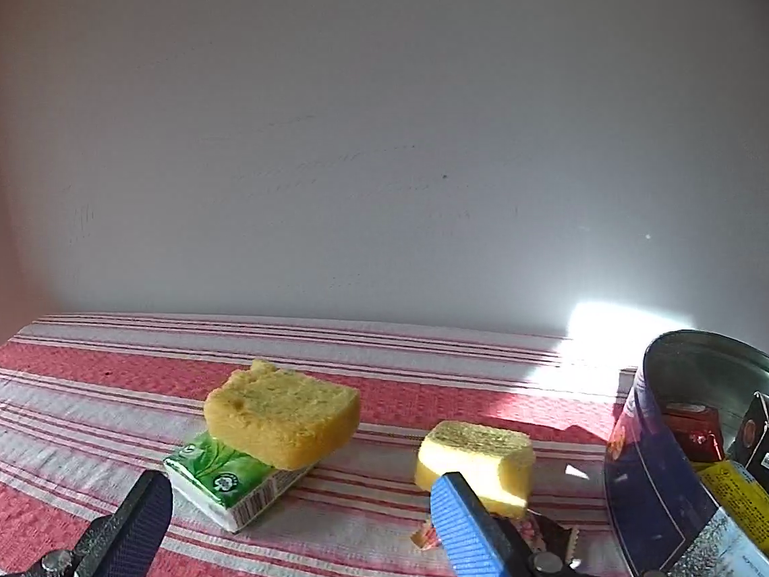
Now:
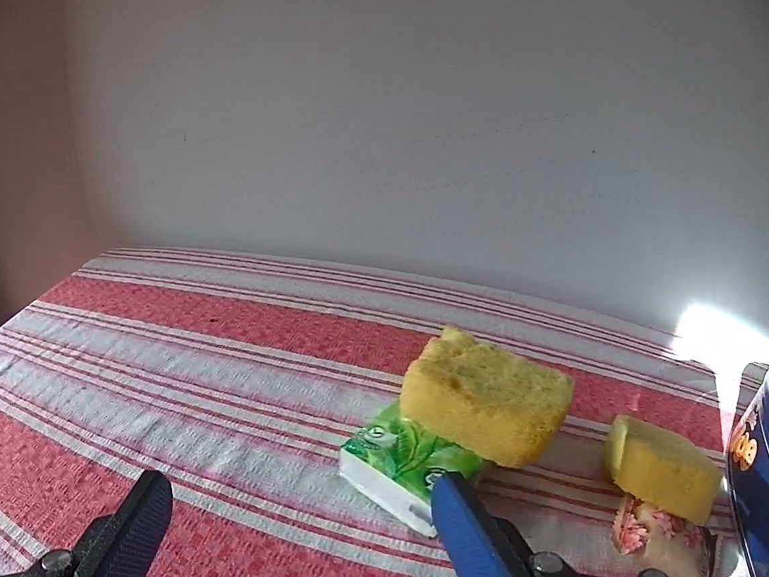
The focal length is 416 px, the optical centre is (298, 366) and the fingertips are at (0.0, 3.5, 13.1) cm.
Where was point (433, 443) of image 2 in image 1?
[230, 454]
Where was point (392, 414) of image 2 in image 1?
[207, 435]
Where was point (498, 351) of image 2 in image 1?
[292, 375]
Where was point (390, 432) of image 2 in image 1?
[199, 448]
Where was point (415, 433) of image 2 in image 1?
[217, 448]
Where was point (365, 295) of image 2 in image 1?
[235, 342]
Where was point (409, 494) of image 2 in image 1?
[205, 495]
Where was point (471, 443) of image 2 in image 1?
[253, 452]
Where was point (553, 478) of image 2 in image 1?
[369, 484]
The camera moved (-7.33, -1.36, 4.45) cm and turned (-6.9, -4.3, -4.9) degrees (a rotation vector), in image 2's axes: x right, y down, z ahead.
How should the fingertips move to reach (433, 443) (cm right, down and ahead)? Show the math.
Match in image 1: (230, 454)
Lens distortion: small
Corrected for the turn = (230, 454) rotated by (6.9, 4.3, 4.9) degrees = (258, 398)
Parallax in x = 258 − 433 = -175 px
Pixels from centre = 258 − 298 = -40 px
Depth = (focal length × move right − pixels from centre × move ahead) ÷ parallax = (416 × (-7.33) − (-40) × 4.45) ÷ (-175) = (-3049.28 − (-178)) ÷ (-175) = -2871.28 ÷ (-175) = 16.4 cm
Right of the camera ≈ 5.6 cm
Down from the camera ≈ 3.2 cm
From the fingertips = (right, down, depth) − fingertips = (5.6, 3.2, 16.4) − (0.0, 3.5, 13.1) = (5.6, -0.3, 3.3) cm
Between the fingers? no
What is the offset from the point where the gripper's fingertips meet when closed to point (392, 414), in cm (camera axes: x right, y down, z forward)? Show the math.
Match in image 1: (207, 435)
Lens distortion: small
Corrected for the turn = (207, 435) rotated by (6.9, 4.3, 4.9) degrees = (237, 377)
Parallax in x = 237 − 392 = -155 px
Pixels from centre = 237 − 298 = -61 px
Depth = (focal length × move right − pixels from centre × move ahead) ÷ parallax = (416 × (-7.33) − (-61) × 4.45) ÷ (-155) = (-3049.28 − (-271.45)) ÷ (-155) = -2777.83 ÷ (-155) = 17.9 cm
Right of the camera = (x − centre x) × depth ÷ focal length = (392 − 298) × 17.9 ÷ 416 = 4.0 cm
Down from the camera = (y − centre y) × depth ÷ focal length = (414 − 366) × 17.9 ÷ 416 = 2.1 cm
From the fingertips = (right, down, depth) − fingertips = (4.0, 2.1, 17.9) − (0.0, 3.5, 13.1) = (4.0, -1.4, 4.8) cm
Between the fingers? no
